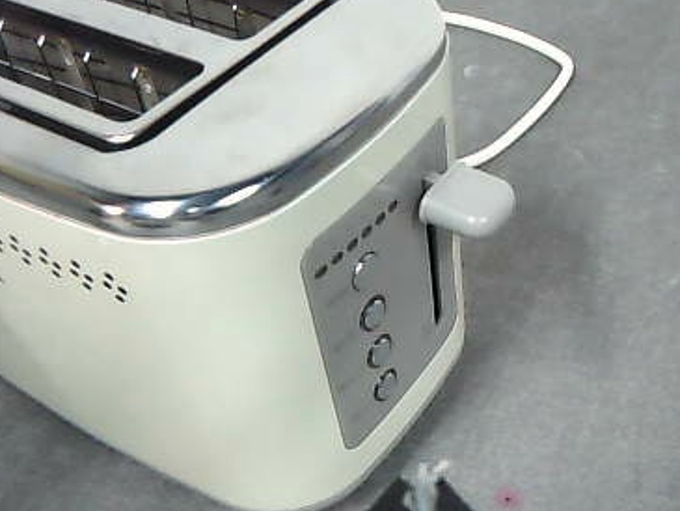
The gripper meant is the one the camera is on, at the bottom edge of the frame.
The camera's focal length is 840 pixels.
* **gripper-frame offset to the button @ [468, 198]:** 0.013 metres right, then 0.010 metres up, then 0.174 metres forward
